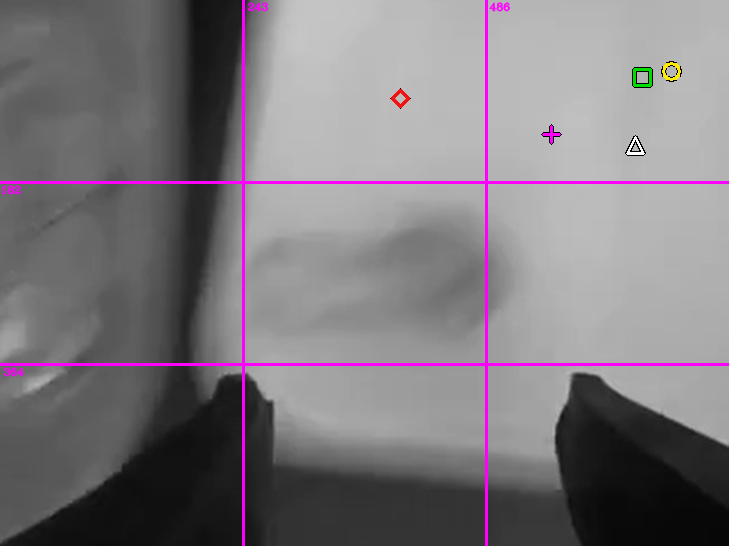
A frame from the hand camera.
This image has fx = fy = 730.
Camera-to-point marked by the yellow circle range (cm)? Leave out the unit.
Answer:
26.0
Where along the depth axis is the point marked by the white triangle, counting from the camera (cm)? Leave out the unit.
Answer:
25.3
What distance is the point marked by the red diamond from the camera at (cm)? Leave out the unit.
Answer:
23.2
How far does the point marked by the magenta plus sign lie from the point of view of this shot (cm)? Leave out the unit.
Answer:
24.5
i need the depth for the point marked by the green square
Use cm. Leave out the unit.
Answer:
25.6
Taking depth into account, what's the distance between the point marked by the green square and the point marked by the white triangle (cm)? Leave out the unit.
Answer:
2.5
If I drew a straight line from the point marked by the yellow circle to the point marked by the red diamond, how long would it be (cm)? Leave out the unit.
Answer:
10.1
